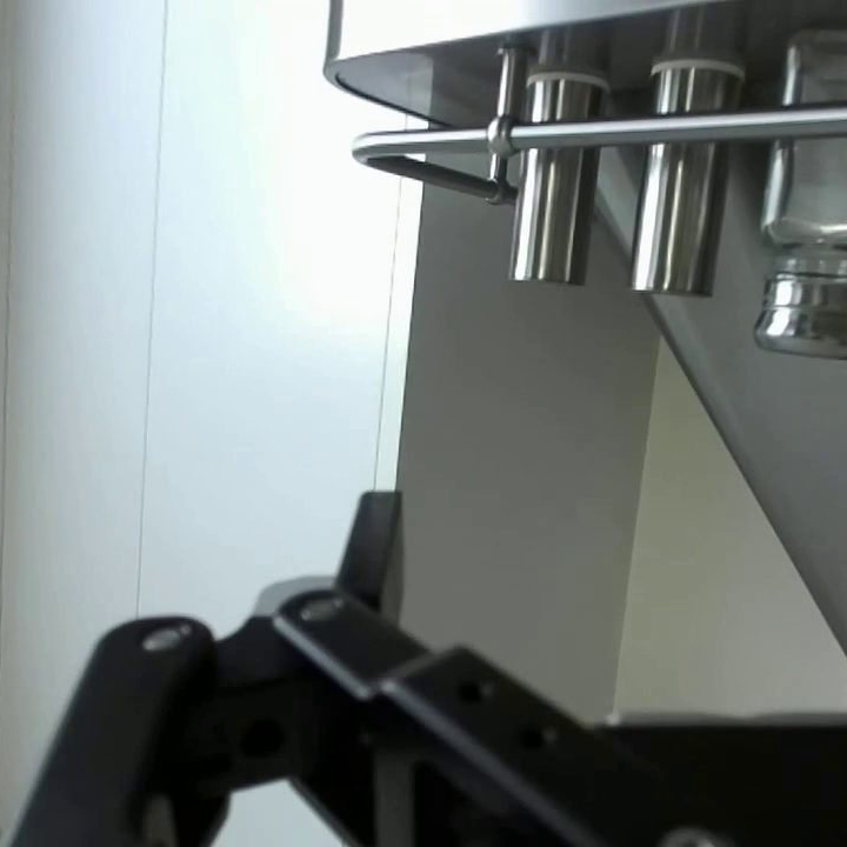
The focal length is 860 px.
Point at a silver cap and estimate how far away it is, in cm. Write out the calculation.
Pixel: (815, 315)
Edges: (812, 355), (817, 276)
Size in pixels = sqrt((817 - 812)^2 + (355 - 276)^2) = 79 px
Actual size: about 2.4 cm
Depth = focal length * actual size / size in pixels = 860 * 2.4 / 79 = 26.1 cm
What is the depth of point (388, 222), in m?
0.546
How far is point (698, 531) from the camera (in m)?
0.754
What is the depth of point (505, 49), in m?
0.312
